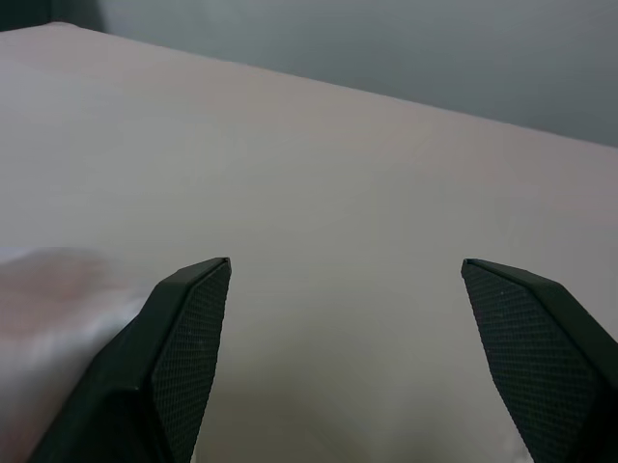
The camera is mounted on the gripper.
**the camera and the surface at (185, 364) more than 10 centimeters apart? (yes/no)**
No

**dist the surface at (185, 364) to the surface at (213, 319)? Tell me briefly.**
I'd say 1.9 centimeters.

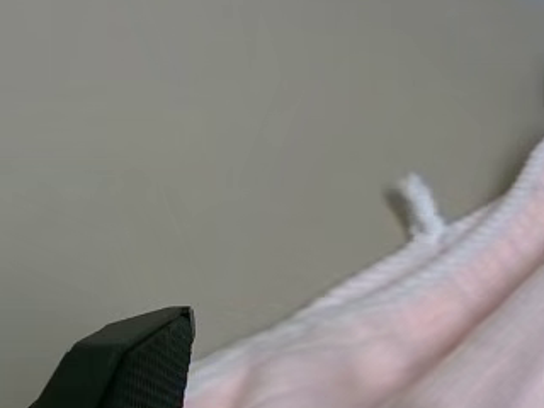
**the camera and the surface at (434, 276) more than 60 centimeters apart? (yes/no)**
No

**dist the surface at (434, 276) to the surface at (493, 233)? Tell me briefly.**
I'd say 4.8 centimeters.

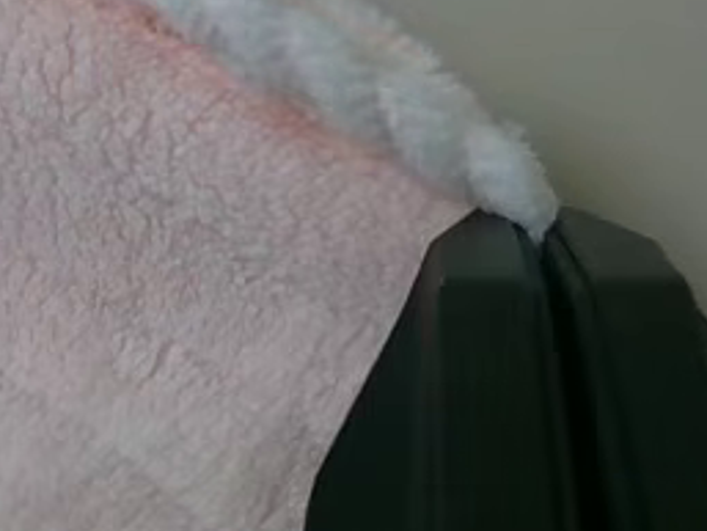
**the camera and the surface at (37, 92) more than 6.4 centimeters apart? (yes/no)**
Yes

**dist the surface at (94, 279) to the surface at (78, 1)? Tell me briefly.**
I'd say 2.9 centimeters.

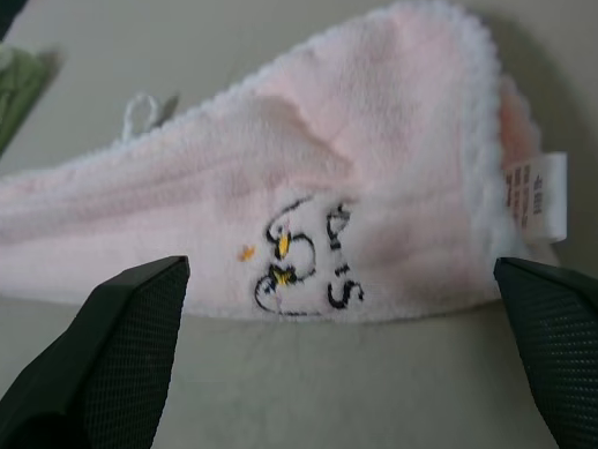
**the camera and the surface at (279, 66) more than 37 centimeters apart? (yes/no)**
No

**dist the surface at (279, 66) to the surface at (303, 134)? Tell me briefly.**
I'd say 4.3 centimeters.

